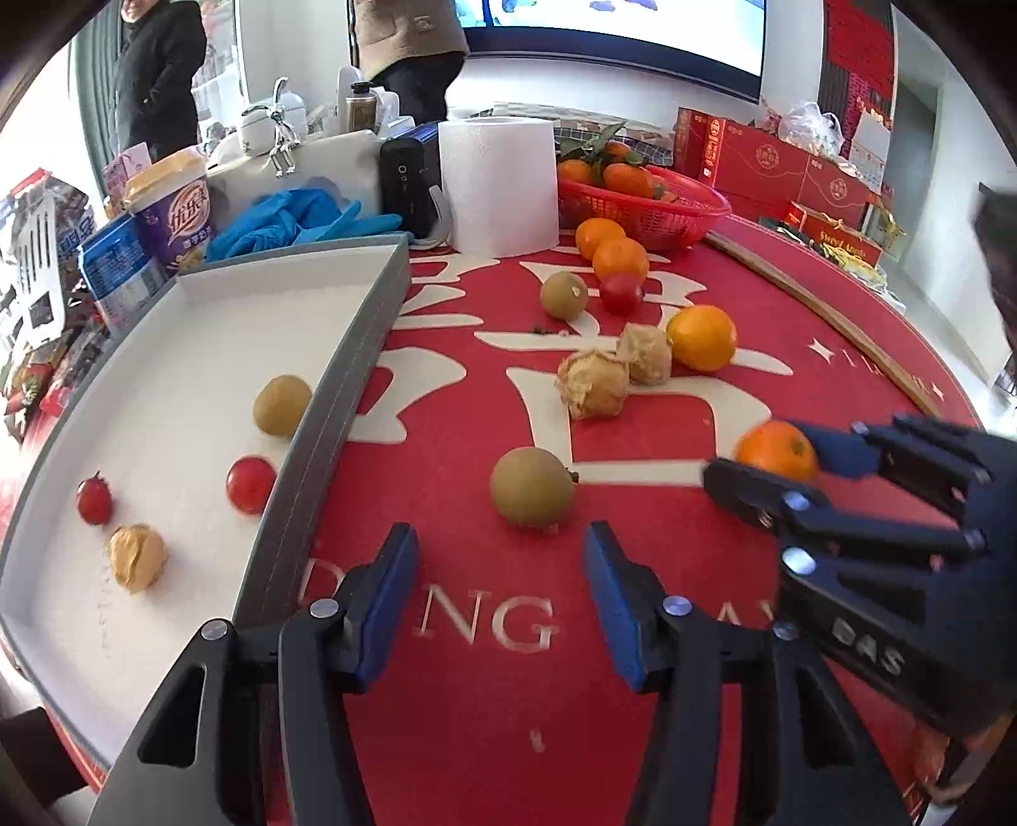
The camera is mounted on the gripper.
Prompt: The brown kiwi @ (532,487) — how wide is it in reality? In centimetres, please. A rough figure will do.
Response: 3 centimetres

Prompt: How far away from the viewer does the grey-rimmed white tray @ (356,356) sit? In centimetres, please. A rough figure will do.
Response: 16 centimetres

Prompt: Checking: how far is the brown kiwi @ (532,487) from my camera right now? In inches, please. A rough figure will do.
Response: 5 inches

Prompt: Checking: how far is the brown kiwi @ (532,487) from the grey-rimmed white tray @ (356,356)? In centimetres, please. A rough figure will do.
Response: 10 centimetres

